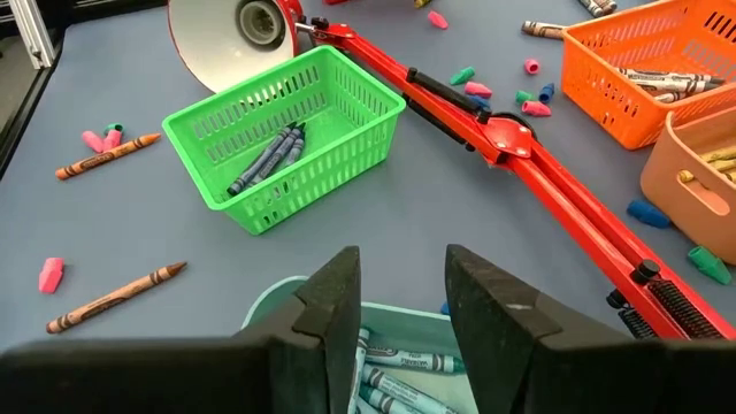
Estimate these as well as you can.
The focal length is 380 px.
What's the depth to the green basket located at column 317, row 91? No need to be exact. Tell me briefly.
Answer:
Maybe 0.34m.
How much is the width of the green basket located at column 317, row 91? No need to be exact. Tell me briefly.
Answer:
Somewhere near 0.15m.
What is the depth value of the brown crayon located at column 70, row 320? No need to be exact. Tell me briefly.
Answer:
Somewhere near 0.24m.
